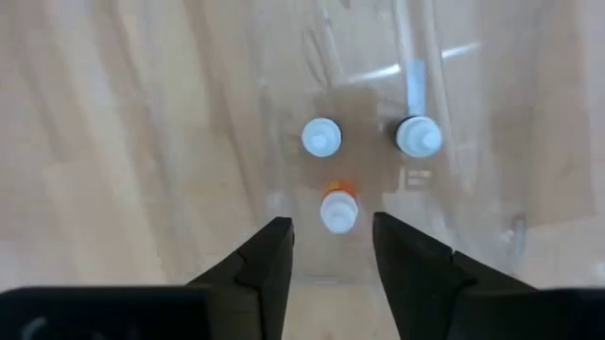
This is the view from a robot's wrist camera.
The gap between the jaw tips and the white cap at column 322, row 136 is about 5.5 cm.
